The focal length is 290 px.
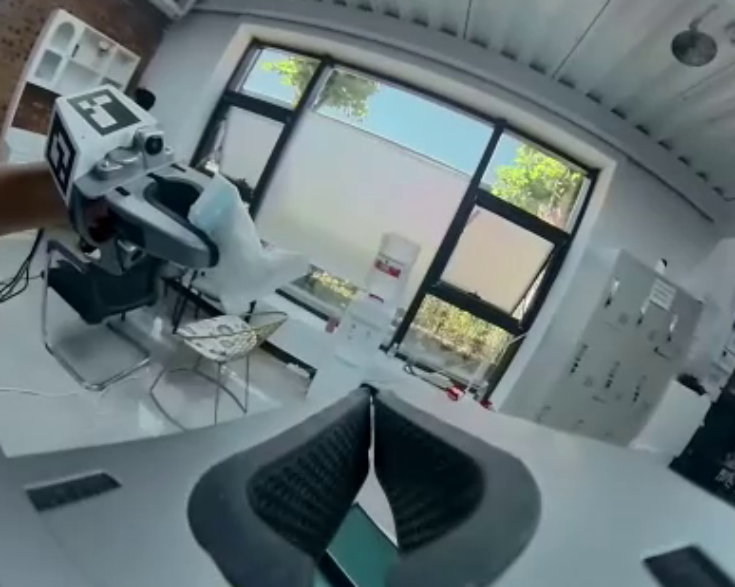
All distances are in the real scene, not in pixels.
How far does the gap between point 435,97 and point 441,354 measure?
2.251 m

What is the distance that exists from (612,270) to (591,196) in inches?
36.86

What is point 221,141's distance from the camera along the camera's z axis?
2.523m

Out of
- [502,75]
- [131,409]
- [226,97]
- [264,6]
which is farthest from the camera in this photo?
[226,97]

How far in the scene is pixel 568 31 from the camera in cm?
106.9

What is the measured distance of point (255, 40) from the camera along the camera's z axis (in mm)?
2220

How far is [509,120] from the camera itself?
195.4 centimetres

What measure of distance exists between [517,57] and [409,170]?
124.8cm

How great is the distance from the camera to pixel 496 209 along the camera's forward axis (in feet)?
7.208

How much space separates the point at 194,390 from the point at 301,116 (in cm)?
238.5

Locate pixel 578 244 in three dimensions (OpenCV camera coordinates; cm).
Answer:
(169.9, -34.9, 198.4)

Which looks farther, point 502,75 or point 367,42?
point 367,42

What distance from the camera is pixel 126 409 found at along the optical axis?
121.4 centimetres

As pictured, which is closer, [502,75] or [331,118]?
[502,75]

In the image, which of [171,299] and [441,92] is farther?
[171,299]

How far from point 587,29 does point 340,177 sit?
2.126m

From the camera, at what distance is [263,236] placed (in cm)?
259.2

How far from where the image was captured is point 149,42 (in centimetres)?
203.3

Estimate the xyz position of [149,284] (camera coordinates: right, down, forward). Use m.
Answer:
(-1.238, -0.017, 1.417)

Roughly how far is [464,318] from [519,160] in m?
1.451

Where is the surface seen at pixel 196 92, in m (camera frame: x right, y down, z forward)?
(-1.723, -1.929, 2.168)

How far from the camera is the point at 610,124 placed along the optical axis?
155.0 centimetres

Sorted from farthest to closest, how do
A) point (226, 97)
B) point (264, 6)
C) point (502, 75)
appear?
point (226, 97) → point (264, 6) → point (502, 75)
